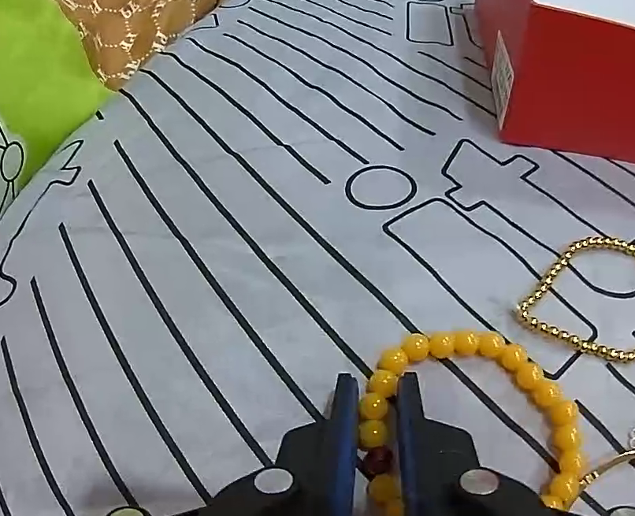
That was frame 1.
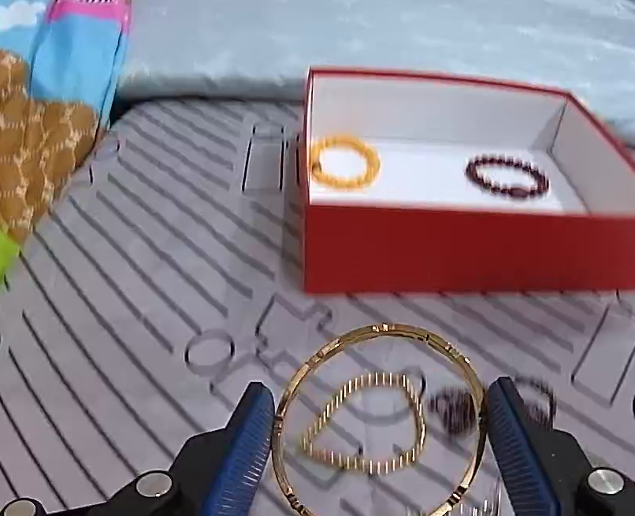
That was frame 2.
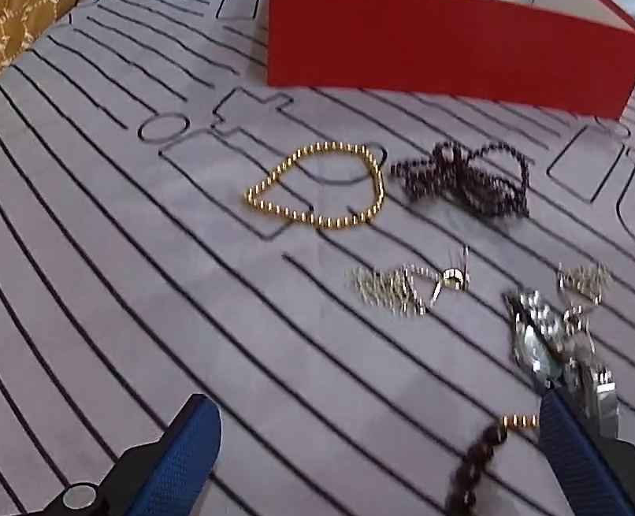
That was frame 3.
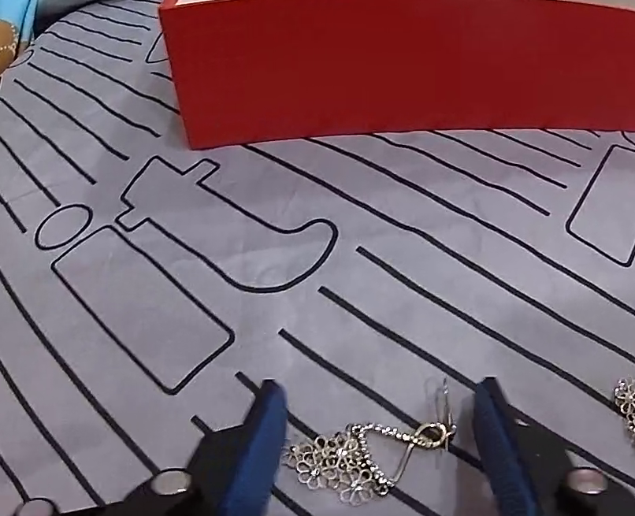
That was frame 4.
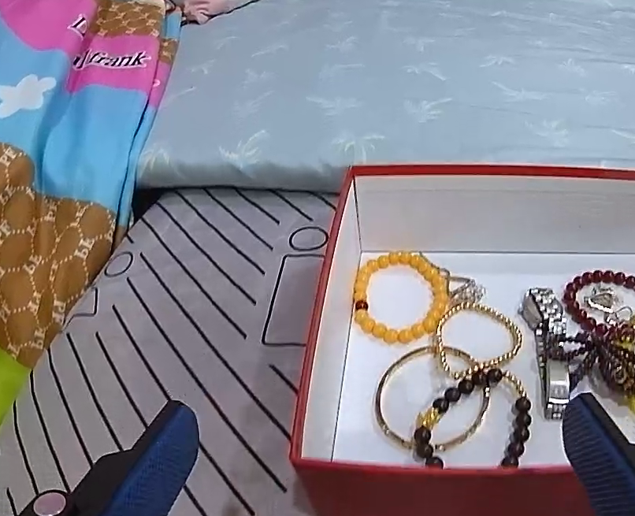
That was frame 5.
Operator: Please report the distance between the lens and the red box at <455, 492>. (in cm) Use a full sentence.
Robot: The red box at <455, 492> lies at roughly 14.4 cm from the camera.
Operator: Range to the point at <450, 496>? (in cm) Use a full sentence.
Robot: The camera sees the point at <450, 496> at a depth of 14.7 cm.
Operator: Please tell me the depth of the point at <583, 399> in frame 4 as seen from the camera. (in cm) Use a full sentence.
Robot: Seen from the camera, the point at <583, 399> in frame 4 lies at a depth of 12.0 cm.
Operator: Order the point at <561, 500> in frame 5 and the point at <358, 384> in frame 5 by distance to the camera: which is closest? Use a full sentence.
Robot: Of the point at <561, 500> in frame 5 and the point at <358, 384> in frame 5, the lower depth value goes to the point at <561, 500> in frame 5.
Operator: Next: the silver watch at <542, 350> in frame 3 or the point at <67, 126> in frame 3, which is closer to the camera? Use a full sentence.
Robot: In the depth comparison of the silver watch at <542, 350> in frame 3 and the point at <67, 126> in frame 3, the closer one is the silver watch at <542, 350> in frame 3.
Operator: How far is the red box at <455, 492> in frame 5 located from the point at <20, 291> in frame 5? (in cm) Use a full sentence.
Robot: The segment joining the red box at <455, 492> in frame 5 and the point at <20, 291> in frame 5 has a length of 35.6 cm.
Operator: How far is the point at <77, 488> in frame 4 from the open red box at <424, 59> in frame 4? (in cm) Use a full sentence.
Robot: distance from the point at <77, 488> in frame 4 to the open red box at <424, 59> in frame 4 is roughly 18.8 cm
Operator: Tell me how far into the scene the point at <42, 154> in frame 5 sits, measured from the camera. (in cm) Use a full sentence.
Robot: The z-distance from the camera to the point at <42, 154> in frame 5 is 37.7 cm.
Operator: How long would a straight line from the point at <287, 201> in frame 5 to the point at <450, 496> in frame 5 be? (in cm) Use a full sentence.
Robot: The distance from the point at <287, 201> in frame 5 to the point at <450, 496> in frame 5 is 26.1 cm.
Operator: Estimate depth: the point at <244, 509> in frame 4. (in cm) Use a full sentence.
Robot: Seen from the camera, the point at <244, 509> in frame 4 lies at a depth of 7.8 cm.
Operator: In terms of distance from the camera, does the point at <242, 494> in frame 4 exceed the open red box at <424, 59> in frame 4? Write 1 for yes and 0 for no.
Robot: 0
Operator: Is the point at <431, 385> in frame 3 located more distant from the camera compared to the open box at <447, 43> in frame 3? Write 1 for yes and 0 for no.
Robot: 0
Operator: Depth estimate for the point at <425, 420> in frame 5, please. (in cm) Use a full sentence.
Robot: The point at <425, 420> in frame 5 is at a depth of 21.0 cm.
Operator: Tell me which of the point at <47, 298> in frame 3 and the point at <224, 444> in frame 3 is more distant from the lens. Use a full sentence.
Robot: Of the point at <47, 298> in frame 3 and the point at <224, 444> in frame 3, the one with the larger depth is the point at <47, 298> in frame 3.
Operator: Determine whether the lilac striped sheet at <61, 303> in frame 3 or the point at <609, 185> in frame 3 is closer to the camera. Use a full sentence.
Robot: Of the lilac striped sheet at <61, 303> in frame 3 and the point at <609, 185> in frame 3, nearest the camera position is the lilac striped sheet at <61, 303> in frame 3.
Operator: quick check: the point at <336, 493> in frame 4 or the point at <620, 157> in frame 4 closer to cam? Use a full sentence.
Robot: The nearer to the camera, of the point at <336, 493> in frame 4 and the point at <620, 157> in frame 4, is the point at <336, 493> in frame 4.
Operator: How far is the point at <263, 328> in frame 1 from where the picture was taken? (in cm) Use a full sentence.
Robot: The z-distance from the camera to the point at <263, 328> in frame 1 is 14.2 cm.
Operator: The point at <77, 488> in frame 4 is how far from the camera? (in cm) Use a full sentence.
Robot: The camera sees the point at <77, 488> in frame 4 at a depth of 11.3 cm.
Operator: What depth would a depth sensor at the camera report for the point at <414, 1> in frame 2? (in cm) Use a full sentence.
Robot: From where the picture was taken, the point at <414, 1> in frame 2 is about 65.1 cm away.
